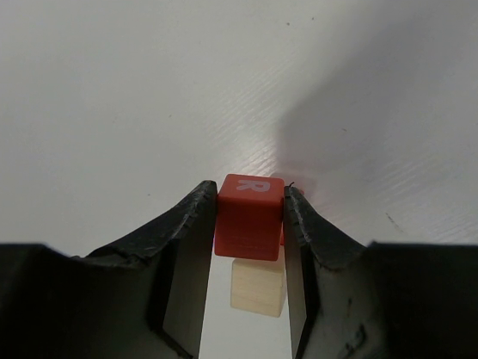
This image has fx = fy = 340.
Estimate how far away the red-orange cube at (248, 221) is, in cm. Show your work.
Real size ≈ 3.7 cm
Edges: (246, 257), (252, 177)
Size in the image = √((252 - 246)² + (257 - 177)²) = 80 px
Depth = focal length · real size / size in the image = 340 · 3.7 / 80 = 15.7 cm
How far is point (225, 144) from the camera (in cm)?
23.9
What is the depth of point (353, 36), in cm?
20.6
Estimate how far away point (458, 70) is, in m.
0.196
